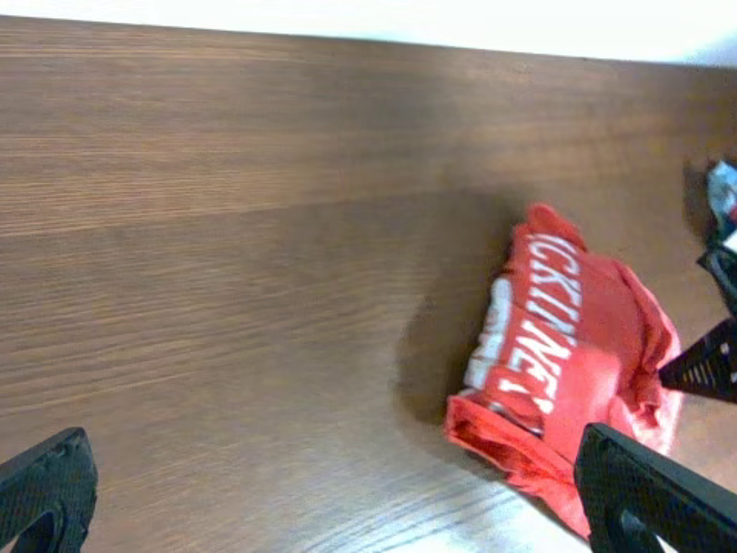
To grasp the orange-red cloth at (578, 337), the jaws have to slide right.
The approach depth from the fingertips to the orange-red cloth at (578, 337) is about 27.9 cm.
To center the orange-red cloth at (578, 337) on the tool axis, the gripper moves 19.9 cm to the right and 15.4 cm down.
